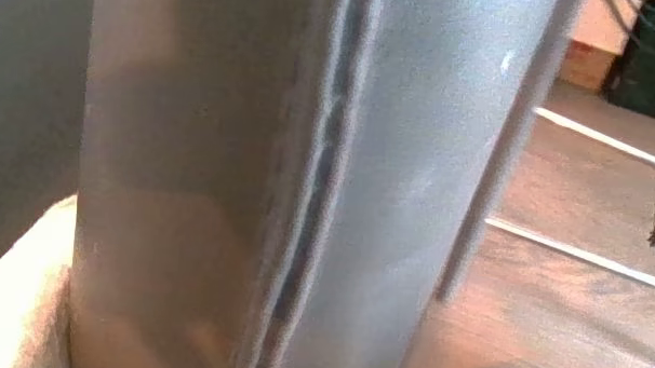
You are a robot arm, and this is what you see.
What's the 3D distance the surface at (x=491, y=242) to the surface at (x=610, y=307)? Approximately 22.4 cm.
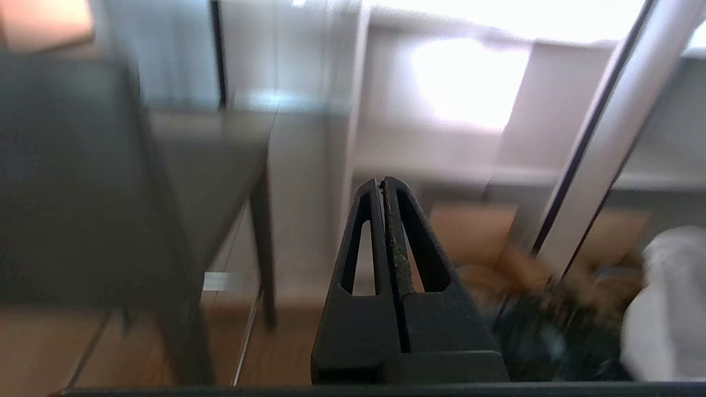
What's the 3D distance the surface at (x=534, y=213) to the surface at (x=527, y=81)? Approximately 40.6 cm.
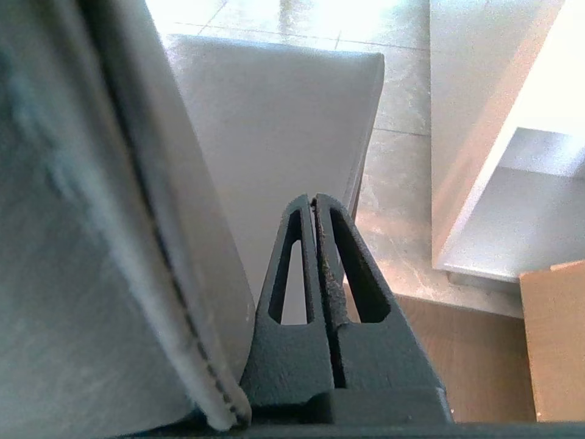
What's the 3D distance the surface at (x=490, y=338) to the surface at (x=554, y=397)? Approximately 15.6 cm.
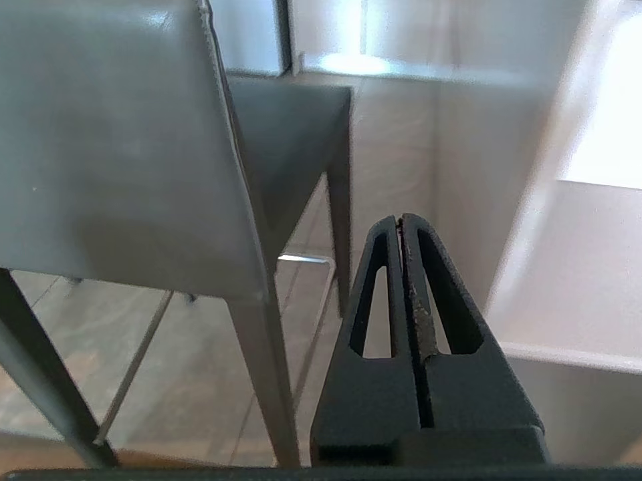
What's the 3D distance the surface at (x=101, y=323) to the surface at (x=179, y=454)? Approximately 40.5 cm.
